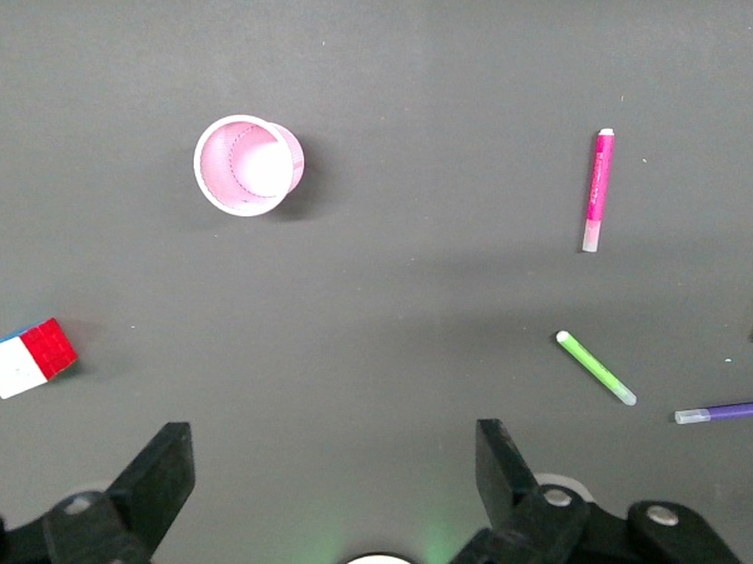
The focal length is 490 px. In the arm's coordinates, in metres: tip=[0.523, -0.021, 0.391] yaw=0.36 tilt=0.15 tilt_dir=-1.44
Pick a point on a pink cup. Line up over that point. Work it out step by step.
Pink cup: pixel (247, 158)
Going straight down, the gripper lands at: (368, 243)
Error right in the image ≈ -0.128 m
Error up in the image ≈ 0.097 m
Image right, in the arm's axes = (cos(yaw), sin(yaw)) = (cos(0.36), sin(0.36)) = (0.936, 0.352)
Image up, in the arm's axes = (-sin(yaw), cos(yaw)) = (-0.352, 0.936)
Move = error right × image right + error up × image up = -0.128 × (0.936, 0.352) + 0.097 × (-0.352, 0.936) = (-0.154, 0.046) m
Goal = tip + move = (0.523, -0.021) + (-0.154, 0.046) = (0.369, 0.025) m
Distance to move = √((-0.154)² + 0.046²) = 0.161 m
Lined up before the move (within 0.02 m)? 0.161 ≥ 0.02, so no
